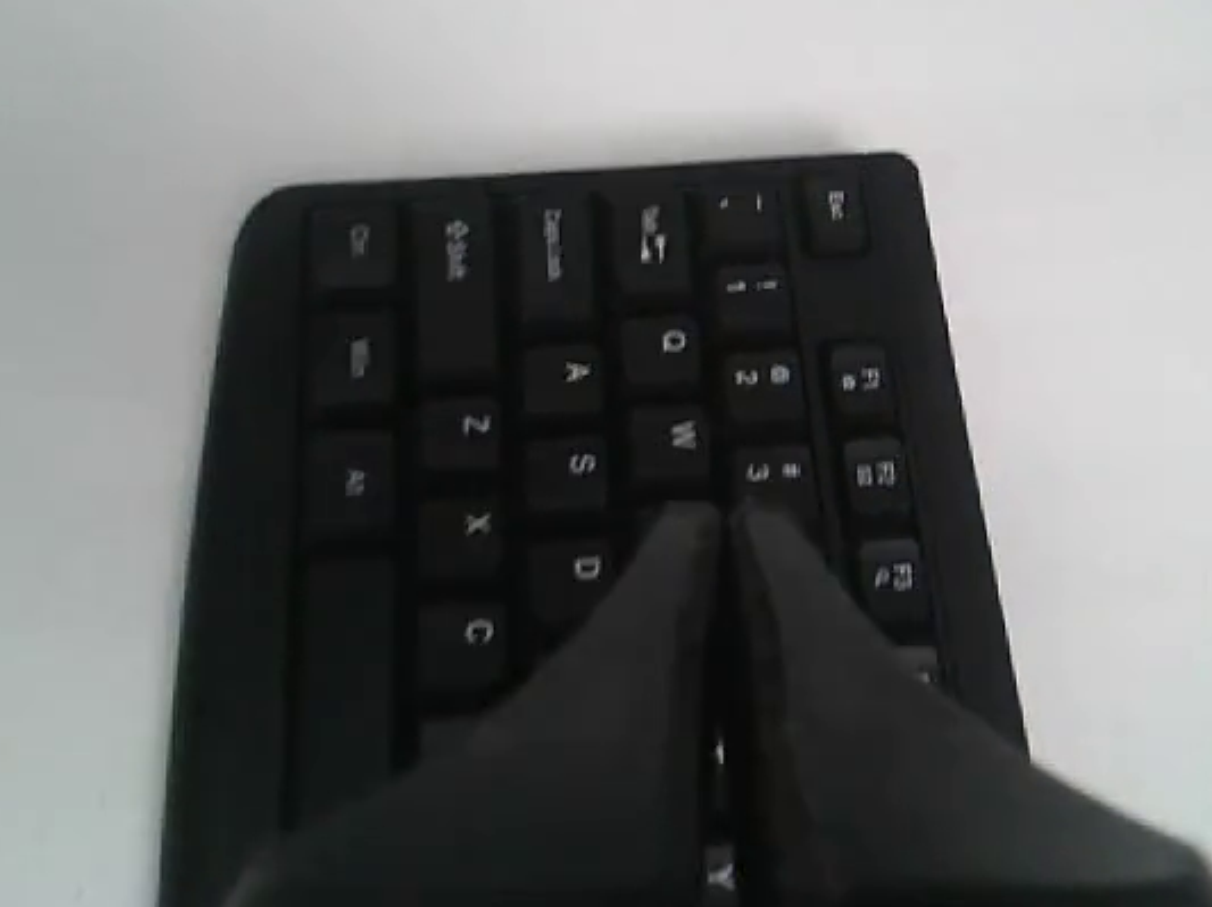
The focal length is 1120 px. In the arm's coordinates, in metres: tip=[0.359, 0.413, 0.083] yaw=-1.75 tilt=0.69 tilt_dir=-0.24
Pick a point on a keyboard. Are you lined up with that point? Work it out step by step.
Keyboard: at (474, 373)
Going straight down, the gripper lands at: (673, 675)
Error right in the image ~ -0.040 m
Error up in the image ~ 0.053 m
Image right, in the arm's axes = (cos(yaw), sin(yaw)) = (cos(-1.75), sin(-1.75)) = (-0.178, -0.984)
Image up, in the arm's axes = (-sin(yaw), cos(yaw)) = (0.984, -0.178)
Move = error right * image right + error up * image up = -0.040 * (-0.178, -0.984) + 0.053 * (0.984, -0.178) = (0.059, 0.030) m
Goal = tip + move = (0.359, 0.413) + (0.059, 0.030) = (0.418, 0.443) m
Distance to move = sqrt(0.059**2 + 0.030**2) = 0.066 m
Lined up (within 0.02 m)? 0.066 >= 0.02, so no
